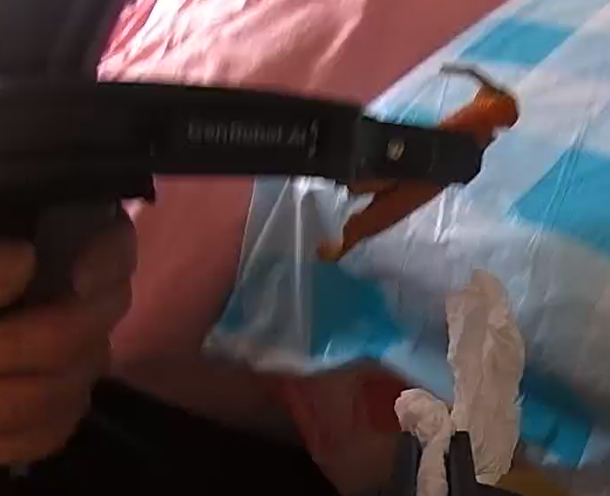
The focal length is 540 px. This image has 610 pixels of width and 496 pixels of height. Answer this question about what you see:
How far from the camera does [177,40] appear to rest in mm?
523

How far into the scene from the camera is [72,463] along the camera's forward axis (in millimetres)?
252

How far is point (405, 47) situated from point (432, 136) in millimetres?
230

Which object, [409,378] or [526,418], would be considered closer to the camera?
[526,418]

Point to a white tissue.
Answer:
[480, 362]

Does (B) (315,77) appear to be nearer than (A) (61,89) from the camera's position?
No

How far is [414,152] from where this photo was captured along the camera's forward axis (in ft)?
0.499

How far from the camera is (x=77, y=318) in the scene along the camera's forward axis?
5.42 inches

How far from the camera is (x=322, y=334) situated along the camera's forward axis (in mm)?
297

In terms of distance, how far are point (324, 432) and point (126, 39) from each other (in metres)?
0.798

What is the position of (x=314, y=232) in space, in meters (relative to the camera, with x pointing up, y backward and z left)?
(0.008, -0.290, -0.005)

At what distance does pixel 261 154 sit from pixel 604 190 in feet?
0.493

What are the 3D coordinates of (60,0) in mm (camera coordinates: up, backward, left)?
(53, -100, 55)

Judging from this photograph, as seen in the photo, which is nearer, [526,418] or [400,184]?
[400,184]

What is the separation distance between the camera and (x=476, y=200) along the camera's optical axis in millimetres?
216

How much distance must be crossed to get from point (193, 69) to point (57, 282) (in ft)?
0.987

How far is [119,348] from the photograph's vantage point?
1.036ft

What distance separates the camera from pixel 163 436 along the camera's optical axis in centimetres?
31.6
